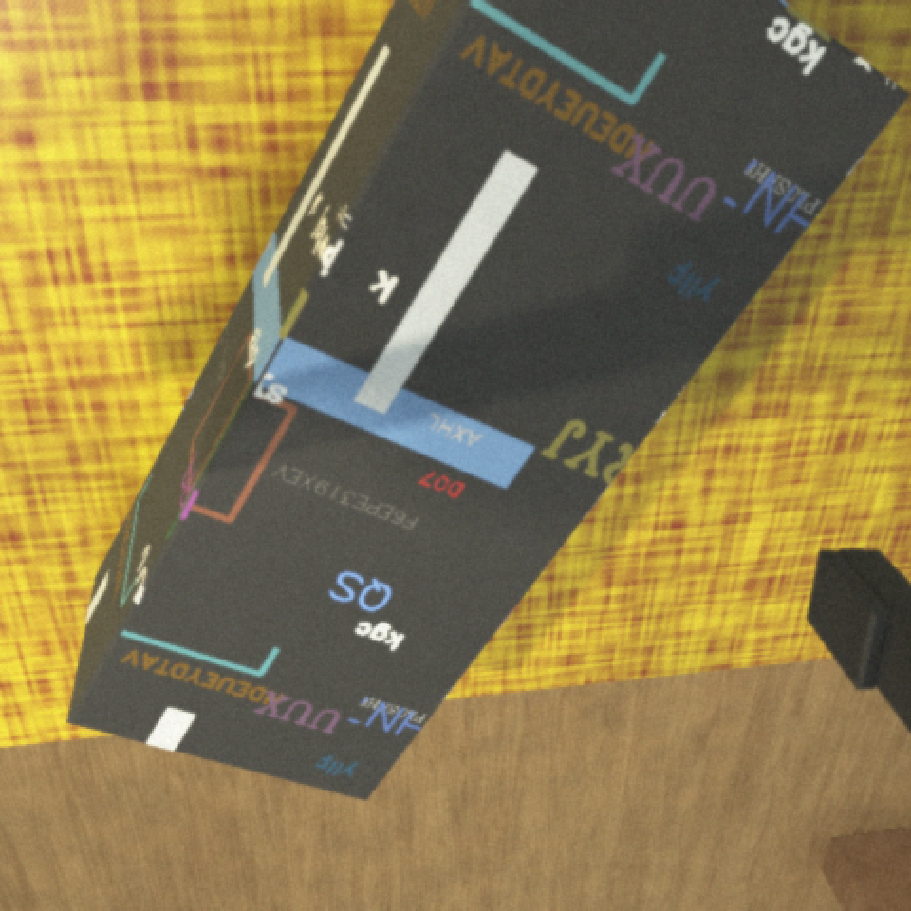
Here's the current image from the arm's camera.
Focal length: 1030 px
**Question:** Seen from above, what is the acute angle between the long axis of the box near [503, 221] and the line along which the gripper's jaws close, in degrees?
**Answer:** 62°

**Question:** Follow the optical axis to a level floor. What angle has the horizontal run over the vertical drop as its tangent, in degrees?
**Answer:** 35°

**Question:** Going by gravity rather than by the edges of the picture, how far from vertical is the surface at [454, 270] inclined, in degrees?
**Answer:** 90°

